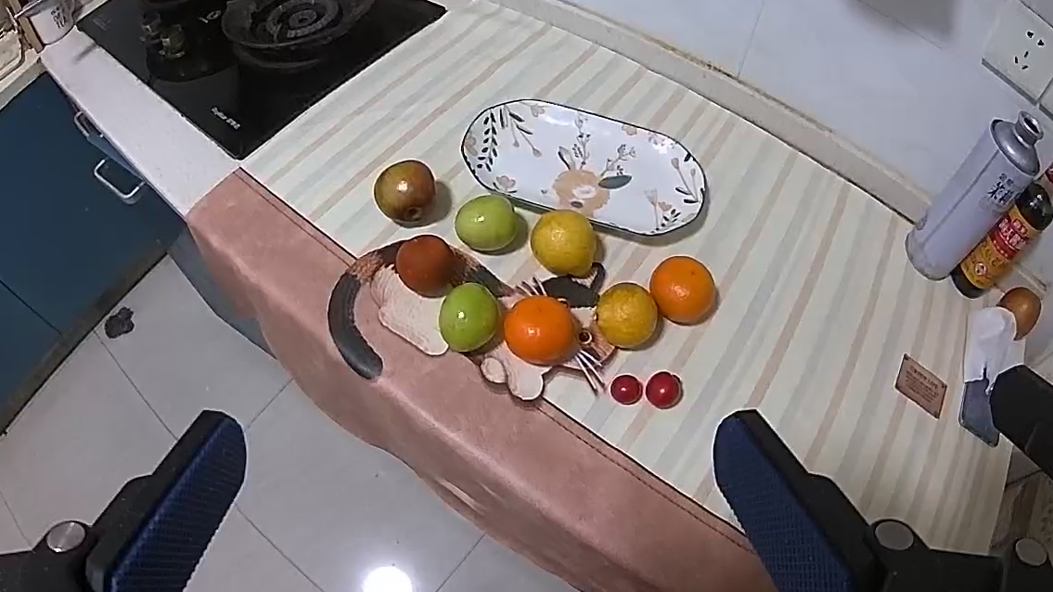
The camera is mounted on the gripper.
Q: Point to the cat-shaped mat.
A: [419, 328]
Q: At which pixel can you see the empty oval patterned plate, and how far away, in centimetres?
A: [584, 167], 64.6 centimetres
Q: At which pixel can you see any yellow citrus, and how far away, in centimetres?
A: [565, 241], 53.6 centimetres
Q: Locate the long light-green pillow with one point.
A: No long light-green pillow in this image.
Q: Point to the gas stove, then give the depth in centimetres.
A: [262, 35], 79.2 centimetres
